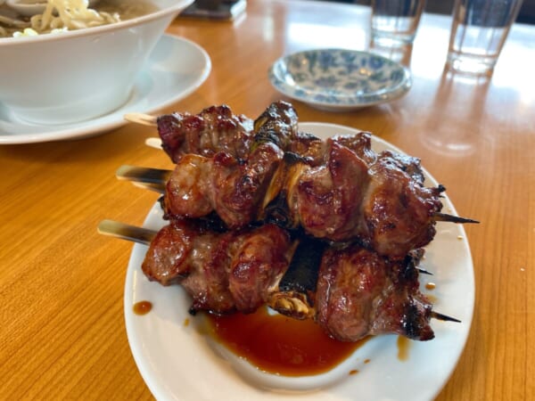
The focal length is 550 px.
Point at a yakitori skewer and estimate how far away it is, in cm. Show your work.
Position in the image: (304, 200)
Endpoints: (117, 174), (473, 222)
Span in the image = √((473 − 117)² + (222 − 174)²) = 359 px
Physical span ≈ 13.2 cm
Distance from the camera = focal length × physical span ÷ span in the image = 550 × 13.2 ÷ 359 = 20.2 cm
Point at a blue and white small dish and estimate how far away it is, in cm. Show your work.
Position in the image: (339, 77)
Endpoints: (269, 76), (410, 81)
Span in the image = √((410 − 269)² + (81 − 76)²) = 141 px
Physical span ≈ 10.8 cm
Distance from the camera = focal length × physical span ÷ span in the image = 550 × 10.8 ÷ 141 = 42.1 cm
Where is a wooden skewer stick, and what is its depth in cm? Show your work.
Position in the image: (126, 232)
Endpoints: (98, 225), (153, 237)
Span in the image = √((153 − 98)² + (237 − 225)²) = 56 px
Physical span ≈ 2.4 cm
Distance from the camera = focal length × physical span ÷ span in the image = 550 × 2.4 ÷ 56 = 23.6 cm
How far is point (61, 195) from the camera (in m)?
0.309
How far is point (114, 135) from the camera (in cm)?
36.1
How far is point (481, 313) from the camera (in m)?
0.239
